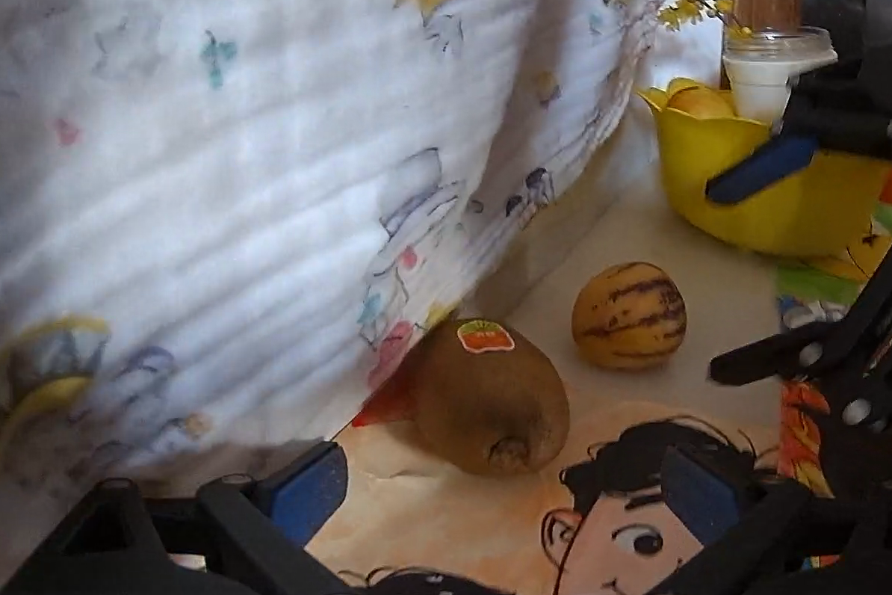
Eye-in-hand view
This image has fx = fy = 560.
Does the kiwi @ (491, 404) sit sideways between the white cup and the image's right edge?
No
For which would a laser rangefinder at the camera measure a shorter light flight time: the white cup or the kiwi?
The kiwi
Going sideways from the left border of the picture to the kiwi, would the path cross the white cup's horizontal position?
No
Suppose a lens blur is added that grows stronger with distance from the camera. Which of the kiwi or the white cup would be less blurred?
The kiwi
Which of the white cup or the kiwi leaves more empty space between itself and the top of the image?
The kiwi
